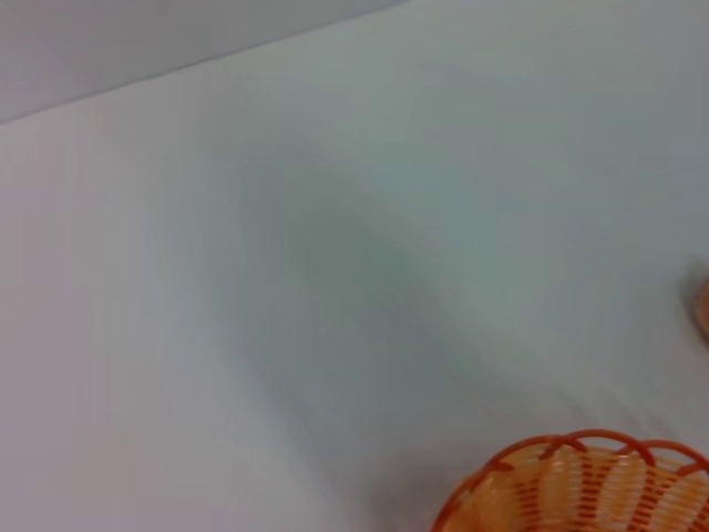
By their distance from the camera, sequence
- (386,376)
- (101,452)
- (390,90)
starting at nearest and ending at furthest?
(101,452), (386,376), (390,90)

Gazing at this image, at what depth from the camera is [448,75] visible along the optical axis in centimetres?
40.9

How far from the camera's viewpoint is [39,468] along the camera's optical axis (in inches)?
9.75

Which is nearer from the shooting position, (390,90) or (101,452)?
(101,452)

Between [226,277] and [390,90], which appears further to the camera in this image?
[390,90]

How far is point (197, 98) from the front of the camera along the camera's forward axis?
1.148ft

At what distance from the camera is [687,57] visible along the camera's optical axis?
48.7cm

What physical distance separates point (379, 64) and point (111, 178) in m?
0.172

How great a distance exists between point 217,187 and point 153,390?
0.343ft

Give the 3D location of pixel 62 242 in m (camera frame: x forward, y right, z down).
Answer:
(0.292, -0.122, -0.012)

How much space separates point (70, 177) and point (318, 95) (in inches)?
5.44

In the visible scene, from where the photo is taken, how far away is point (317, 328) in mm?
303

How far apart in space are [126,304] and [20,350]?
43 millimetres

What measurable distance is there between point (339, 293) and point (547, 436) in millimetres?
111

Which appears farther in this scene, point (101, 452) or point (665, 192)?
point (665, 192)

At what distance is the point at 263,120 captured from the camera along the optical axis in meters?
0.354

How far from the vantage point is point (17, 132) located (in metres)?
0.314

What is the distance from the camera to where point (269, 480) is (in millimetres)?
265

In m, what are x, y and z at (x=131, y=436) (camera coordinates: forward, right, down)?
(0.261, -0.083, 0.064)

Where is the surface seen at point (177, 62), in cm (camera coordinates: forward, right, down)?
(35.1, -8.7, -10.7)

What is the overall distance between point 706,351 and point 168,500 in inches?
10.84

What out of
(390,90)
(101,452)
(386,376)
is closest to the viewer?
(101,452)

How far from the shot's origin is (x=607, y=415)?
0.320 metres
